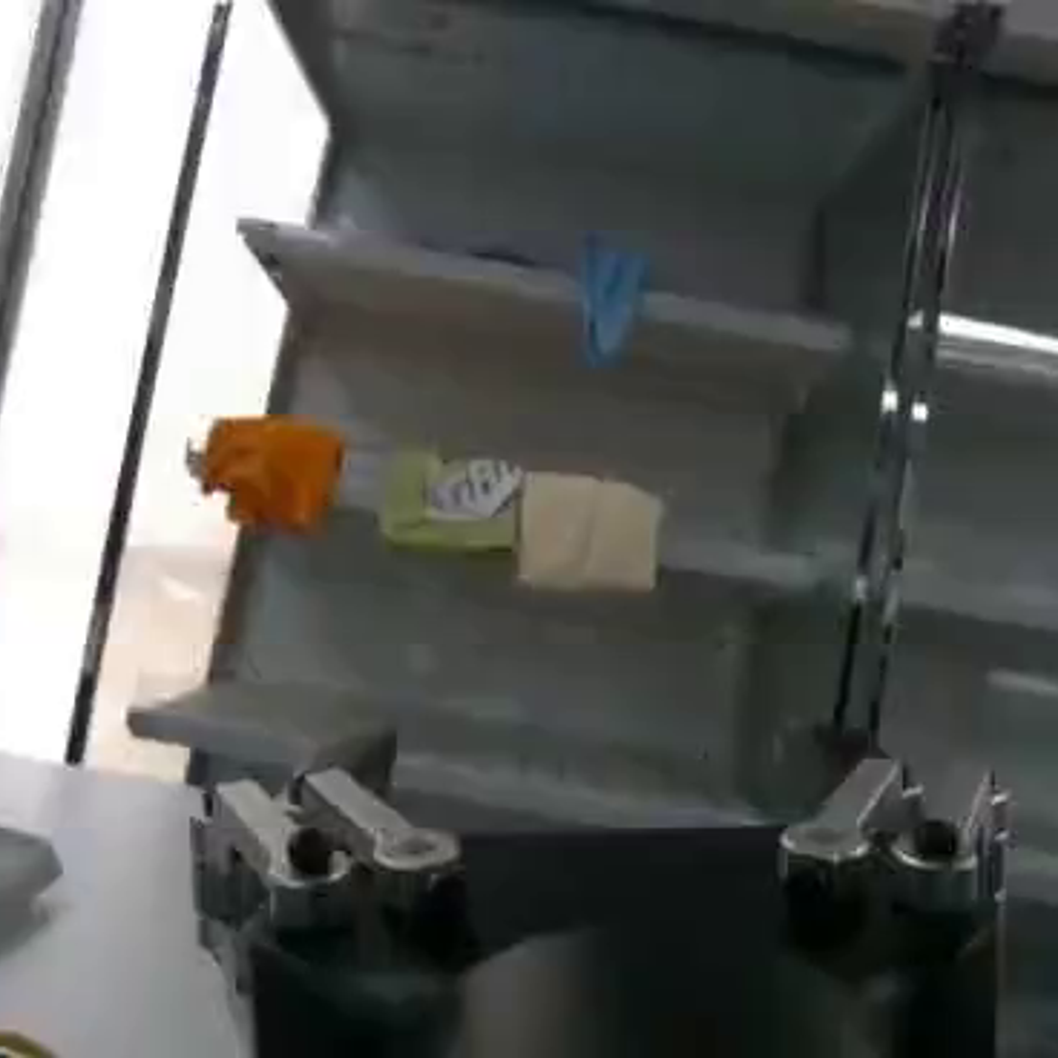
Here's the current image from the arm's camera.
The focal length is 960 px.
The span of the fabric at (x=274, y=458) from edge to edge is 0.19 m.
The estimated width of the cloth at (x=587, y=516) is 0.18 m.
